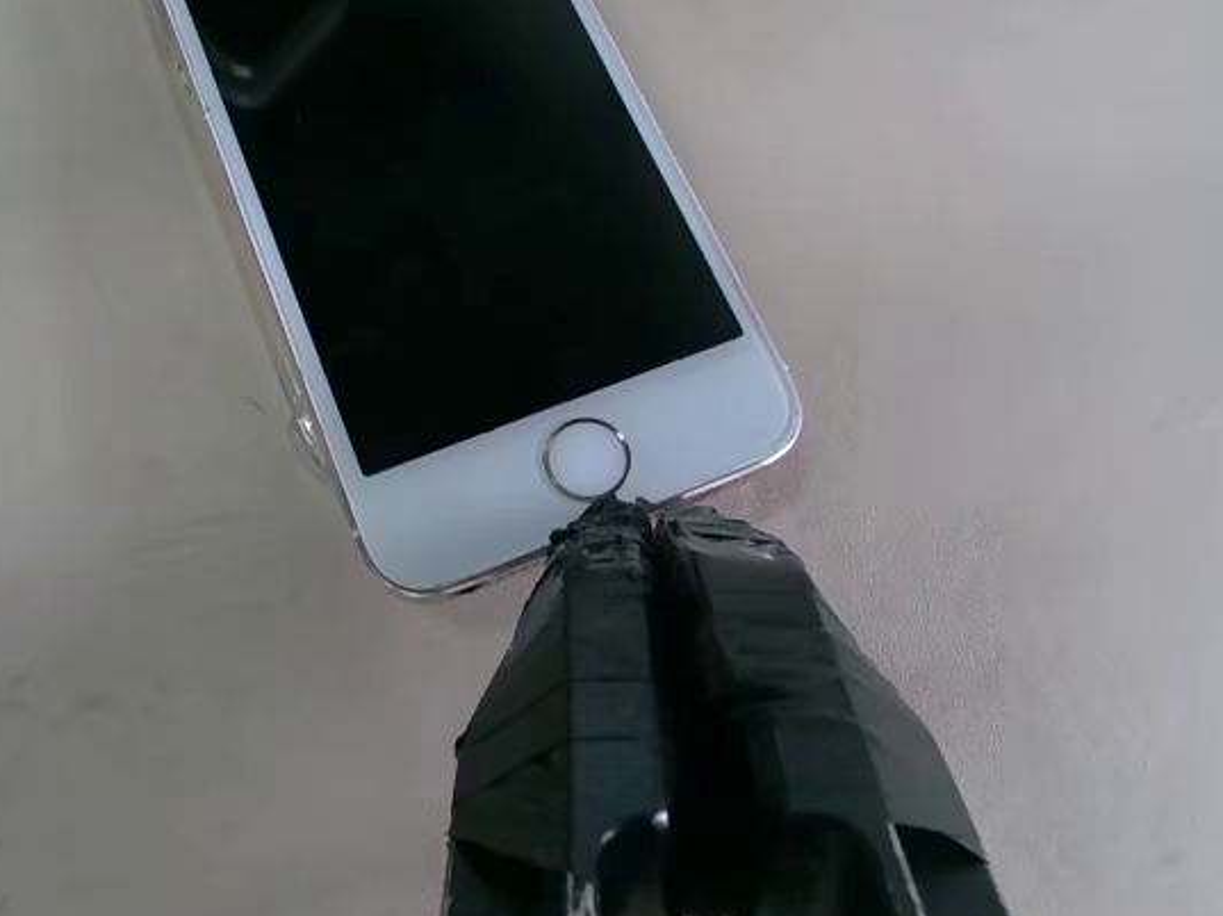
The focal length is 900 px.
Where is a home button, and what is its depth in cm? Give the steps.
Pixel: (584, 456)
Endpoints: (543, 459), (629, 459)
Apparent size = 629 - 543 = 86 px
Actual size ≈ 1.1 cm
Distance from the camera = focal length × actual size / apparent size = 900 × 1.1 / 86 = 11.5 cm
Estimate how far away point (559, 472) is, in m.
0.11
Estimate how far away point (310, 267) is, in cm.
11.2
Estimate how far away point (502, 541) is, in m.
0.11
